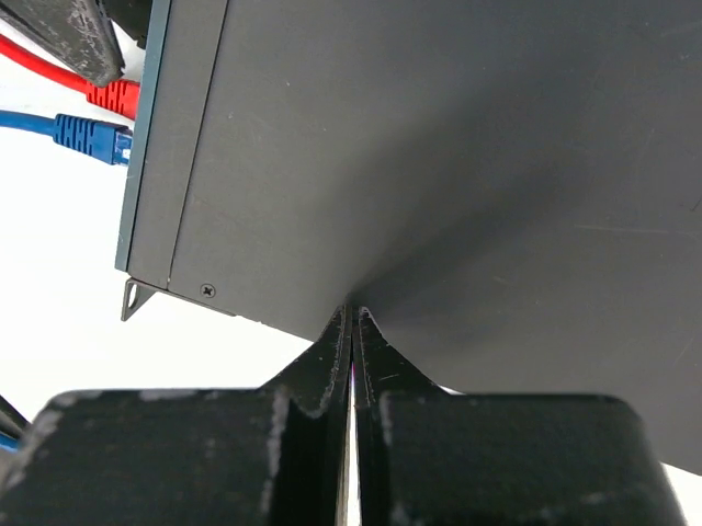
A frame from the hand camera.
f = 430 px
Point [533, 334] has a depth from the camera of 15 cm.
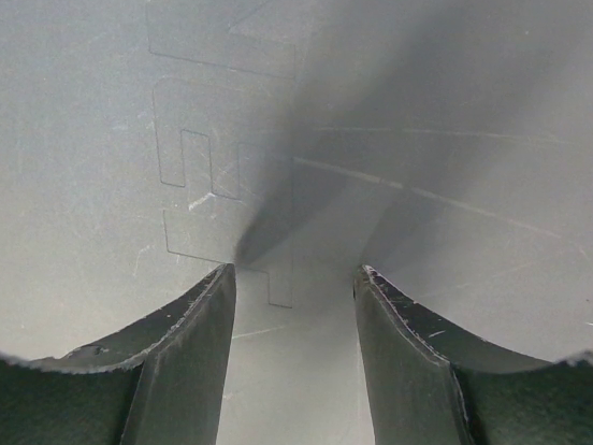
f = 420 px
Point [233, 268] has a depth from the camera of 15 cm.
